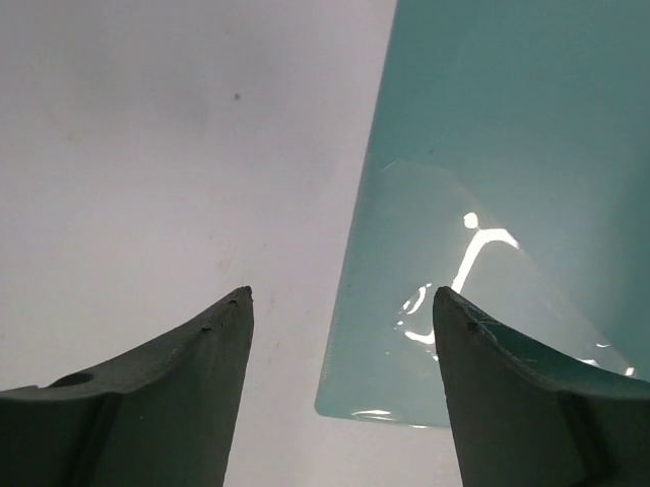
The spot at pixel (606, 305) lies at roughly 25 centimetres from the camera.
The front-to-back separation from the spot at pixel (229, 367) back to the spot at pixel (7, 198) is 9 centimetres.
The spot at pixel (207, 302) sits 24 centimetres from the camera.
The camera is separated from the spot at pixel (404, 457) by 28 centimetres.
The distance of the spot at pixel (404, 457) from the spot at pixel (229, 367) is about 21 centimetres.
